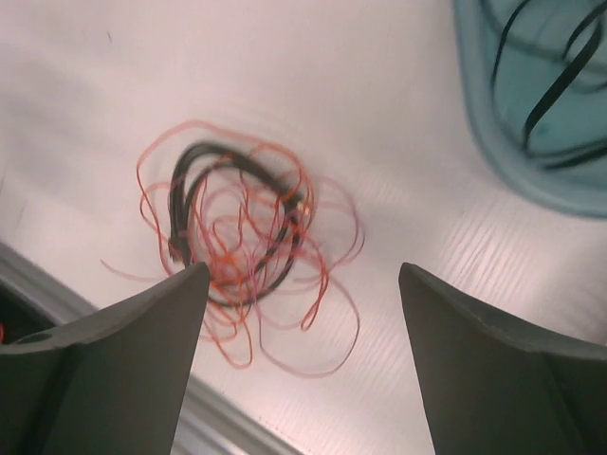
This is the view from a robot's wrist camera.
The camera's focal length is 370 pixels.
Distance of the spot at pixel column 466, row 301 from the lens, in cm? 10.2 centimetres
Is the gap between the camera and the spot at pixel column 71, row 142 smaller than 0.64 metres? yep
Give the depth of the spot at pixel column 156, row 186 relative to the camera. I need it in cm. 37.5 centimetres
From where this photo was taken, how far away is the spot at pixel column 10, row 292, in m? 0.438 metres
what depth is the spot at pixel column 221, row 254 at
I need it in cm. 35.7 centimetres
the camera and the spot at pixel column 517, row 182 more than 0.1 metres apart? yep
